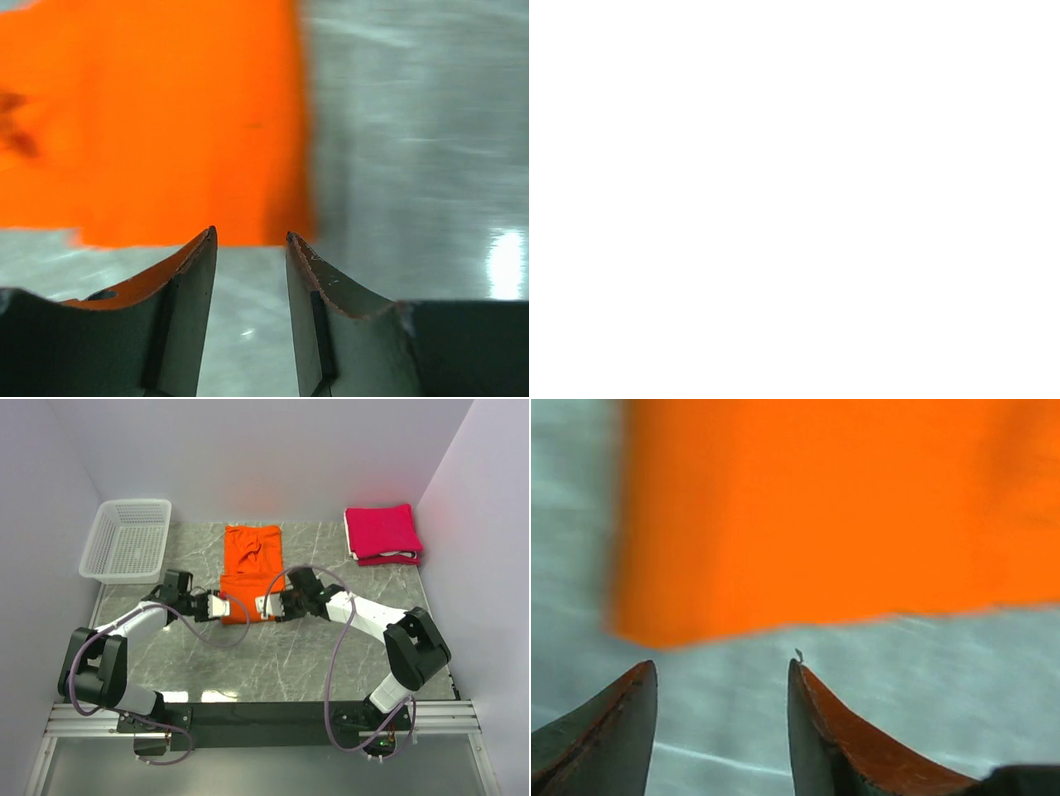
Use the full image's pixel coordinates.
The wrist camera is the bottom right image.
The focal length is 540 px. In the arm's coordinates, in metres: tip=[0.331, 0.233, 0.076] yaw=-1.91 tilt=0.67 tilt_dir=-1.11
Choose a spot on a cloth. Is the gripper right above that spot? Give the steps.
Cloth: at (864, 464)
Where the gripper would land: (644, 600)
Offset right in the picture: about 0.096 m
Offset up in the picture: about 0.044 m
Picture right, in the arm's axes = (cos(yaw), sin(yaw)) = (cos(-1.91), sin(-1.91)) = (-0.333, -0.943)
Picture up, in the arm's axes = (-sin(yaw), cos(yaw)) = (0.943, -0.333)
Move = offset right * picture right + offset up * picture up = 0.096 * (-0.333, -0.943) + 0.044 * (0.943, -0.333) = (0.010, -0.105) m
Target = tip + move = (0.331, 0.233) + (0.010, -0.105) = (0.341, 0.128) m
Distance to move = sqrt(0.010^2 + (-0.105)^2) = 0.105 m
Lined up (within 0.02 m)? 0.105 >= 0.02, so no
